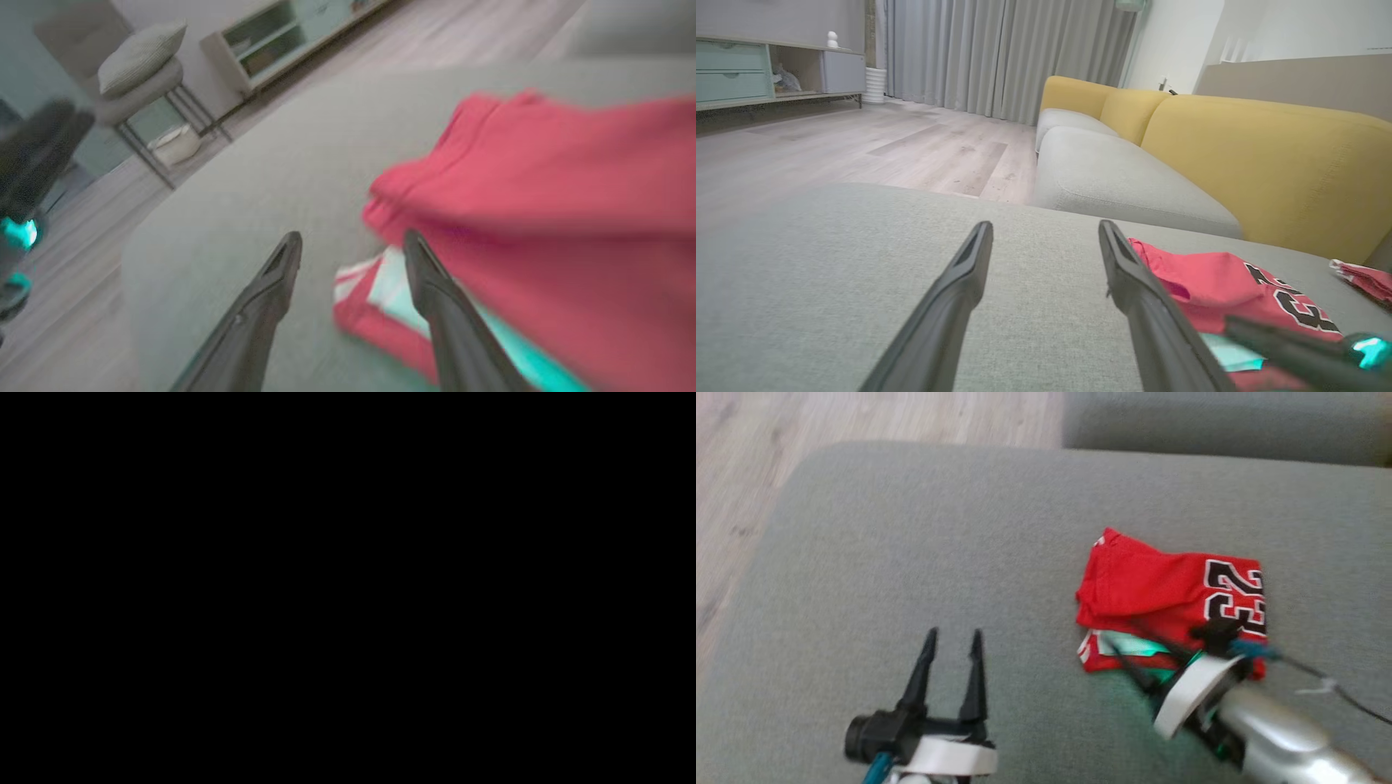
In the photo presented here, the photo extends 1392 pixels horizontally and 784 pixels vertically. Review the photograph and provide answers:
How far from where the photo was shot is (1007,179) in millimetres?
1560

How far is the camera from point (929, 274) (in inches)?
9.83

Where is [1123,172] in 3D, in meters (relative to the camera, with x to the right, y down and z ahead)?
(0.237, -0.105, 0.796)

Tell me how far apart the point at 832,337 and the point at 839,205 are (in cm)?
22.7

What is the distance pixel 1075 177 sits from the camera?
72.3 centimetres

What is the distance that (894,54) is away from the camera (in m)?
3.184

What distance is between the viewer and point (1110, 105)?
2.356 meters

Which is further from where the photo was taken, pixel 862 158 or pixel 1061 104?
pixel 1061 104

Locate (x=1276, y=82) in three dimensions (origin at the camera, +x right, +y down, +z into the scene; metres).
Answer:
(0.991, -0.531, 1.082)

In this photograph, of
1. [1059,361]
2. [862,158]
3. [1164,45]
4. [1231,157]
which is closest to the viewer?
[1059,361]

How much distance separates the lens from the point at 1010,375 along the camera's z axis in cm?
18.1

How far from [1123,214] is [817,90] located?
2.522 metres

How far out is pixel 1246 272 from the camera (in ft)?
0.881

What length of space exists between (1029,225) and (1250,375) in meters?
0.272

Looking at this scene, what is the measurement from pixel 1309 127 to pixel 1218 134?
30.8 centimetres

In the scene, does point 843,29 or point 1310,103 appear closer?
point 1310,103

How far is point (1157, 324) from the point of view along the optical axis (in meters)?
0.063

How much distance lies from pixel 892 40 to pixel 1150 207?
3.811 meters

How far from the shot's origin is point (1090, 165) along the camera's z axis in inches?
32.12

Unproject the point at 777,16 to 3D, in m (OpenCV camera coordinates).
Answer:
(-1.903, -1.374, 1.762)

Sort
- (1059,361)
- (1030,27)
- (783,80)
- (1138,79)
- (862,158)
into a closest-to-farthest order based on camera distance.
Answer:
(1059,361) < (862,158) < (783,80) < (1138,79) < (1030,27)

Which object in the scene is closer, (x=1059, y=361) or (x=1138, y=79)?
(x=1059, y=361)

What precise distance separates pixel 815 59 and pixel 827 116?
16.32 inches
